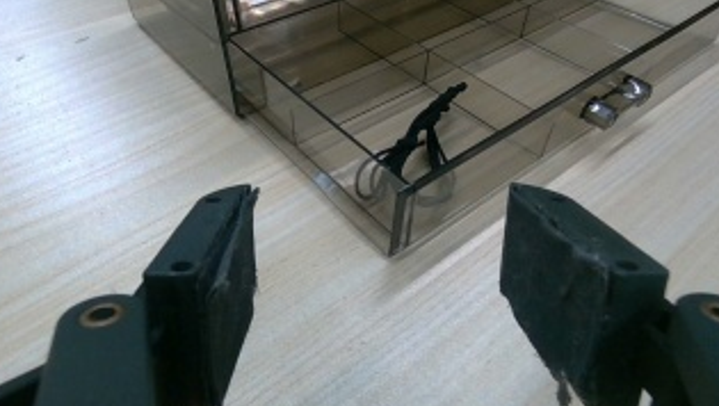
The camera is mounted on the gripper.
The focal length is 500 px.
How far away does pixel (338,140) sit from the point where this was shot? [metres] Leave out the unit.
0.163
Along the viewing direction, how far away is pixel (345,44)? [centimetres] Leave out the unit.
23.4
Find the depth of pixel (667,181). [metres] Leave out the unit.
0.192
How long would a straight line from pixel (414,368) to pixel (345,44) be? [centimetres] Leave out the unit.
15.6
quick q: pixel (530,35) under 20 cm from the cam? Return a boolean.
false
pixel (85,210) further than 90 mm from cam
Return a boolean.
true
